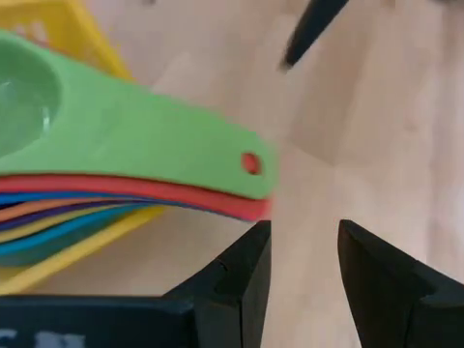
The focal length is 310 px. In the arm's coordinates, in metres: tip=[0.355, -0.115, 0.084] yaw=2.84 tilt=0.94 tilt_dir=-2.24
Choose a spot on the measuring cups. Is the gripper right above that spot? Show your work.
Measuring cups: at (107, 126)
Going straight down, the gripper lands at: (228, 276)
Offset right in the picture ≈ -0.067 m
Offset up in the picture ≈ 0.025 m
Picture right, in the arm's axes = (cos(yaw), sin(yaw)) = (cos(2.84), sin(2.84)) = (-0.955, 0.297)
Picture up, in the arm's axes = (-sin(yaw), cos(yaw)) = (-0.297, -0.955)
Move = offset right * picture right + offset up * picture up = -0.067 * (-0.955, 0.297) + 0.025 * (-0.297, -0.955) = (0.057, -0.044) m
Target = tip + move = (0.355, -0.115) + (0.057, -0.044) = (0.412, -0.159) m
Distance to move = sqrt(0.057^2 + (-0.044)^2) = 0.072 m
Lined up (within 0.02 m)? 0.072 >= 0.02, so no
